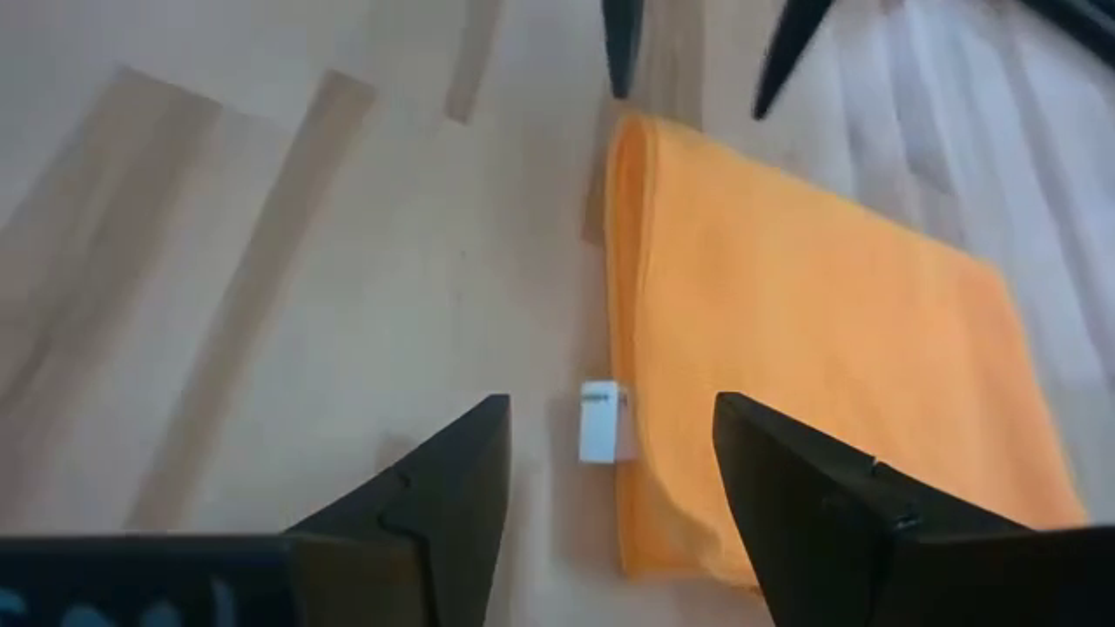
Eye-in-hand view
Set the gripper width for the white tag: how wide is it?
[a] 29 millimetres [b] 14 millimetres
=> [b] 14 millimetres
How far back from the lens is the white tag?
[a] 154 millimetres [b] 240 millimetres
=> [a] 154 millimetres
Quick question, how long is the white tag? Roughly is fine.
=> 22 millimetres
Please tell me the depth of the orange cloth as seen from the camera.
[a] 1153 millimetres [b] 644 millimetres [c] 359 millimetres [d] 201 millimetres
=> [d] 201 millimetres
